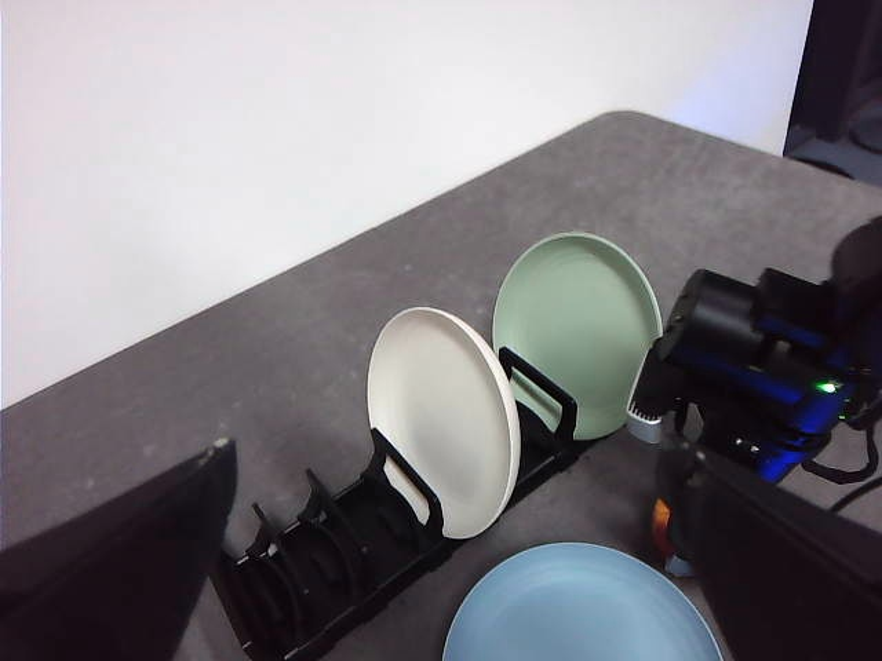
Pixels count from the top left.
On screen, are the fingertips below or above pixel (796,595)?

above

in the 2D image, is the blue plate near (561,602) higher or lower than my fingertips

lower

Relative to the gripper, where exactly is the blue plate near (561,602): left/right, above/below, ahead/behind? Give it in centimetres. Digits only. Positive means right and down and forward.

(8.9, 31.0, 28.3)

